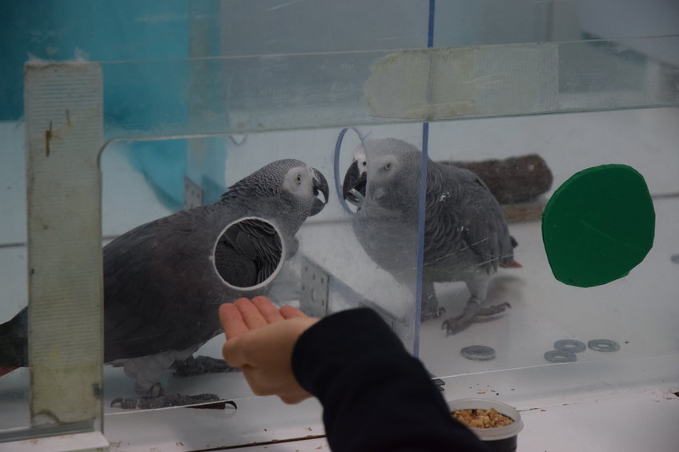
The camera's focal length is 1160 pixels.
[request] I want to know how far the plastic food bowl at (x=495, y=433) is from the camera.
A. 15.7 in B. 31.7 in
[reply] B
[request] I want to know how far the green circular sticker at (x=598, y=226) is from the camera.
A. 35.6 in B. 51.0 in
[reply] A
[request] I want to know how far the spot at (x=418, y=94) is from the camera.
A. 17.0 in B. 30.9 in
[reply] B
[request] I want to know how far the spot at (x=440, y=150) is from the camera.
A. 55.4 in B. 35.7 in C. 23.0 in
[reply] B
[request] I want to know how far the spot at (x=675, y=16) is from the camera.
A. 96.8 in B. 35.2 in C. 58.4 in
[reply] B
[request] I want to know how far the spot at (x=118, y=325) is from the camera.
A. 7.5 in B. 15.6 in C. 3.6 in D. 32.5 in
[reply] D
